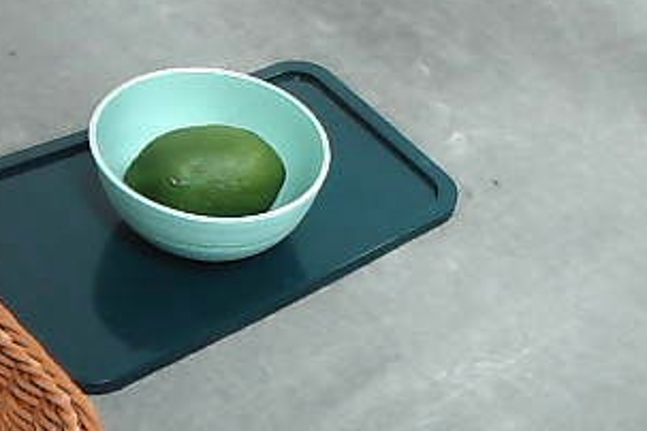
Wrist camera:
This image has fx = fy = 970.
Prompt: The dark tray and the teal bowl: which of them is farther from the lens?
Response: The dark tray

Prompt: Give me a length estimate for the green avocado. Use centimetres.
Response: About 7.6 centimetres

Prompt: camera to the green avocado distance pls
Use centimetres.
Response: About 49.9 centimetres

